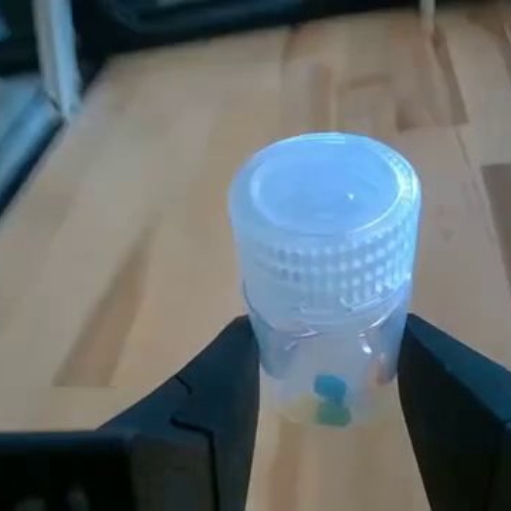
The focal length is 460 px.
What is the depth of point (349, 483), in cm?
16.7
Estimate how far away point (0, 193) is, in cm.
34.5
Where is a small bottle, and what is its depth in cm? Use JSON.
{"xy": [322, 284], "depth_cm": 7.6}
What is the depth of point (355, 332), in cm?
8.4
